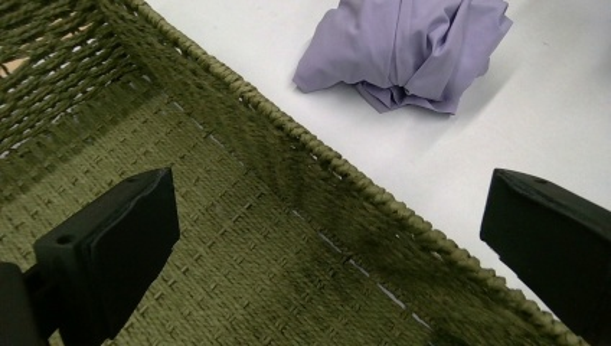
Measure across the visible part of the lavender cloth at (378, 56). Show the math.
Physical size ≈ 14.8 cm
Edges: (303, 56), (489, 56)
Apparent size = 489 − 303 = 186 px
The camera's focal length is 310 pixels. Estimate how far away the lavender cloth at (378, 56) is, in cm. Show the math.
Depth = focal length × physical size ÷ apparent size = 310 × 14.8 ÷ 186 = 24.7 cm
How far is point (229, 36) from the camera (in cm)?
32.0
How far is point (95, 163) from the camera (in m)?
0.261
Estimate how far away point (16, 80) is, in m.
0.233
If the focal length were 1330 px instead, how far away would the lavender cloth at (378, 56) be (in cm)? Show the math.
Depth = focal length × physical size ÷ apparent size = 1330 × 14.8 ÷ 186 = 105.8 cm
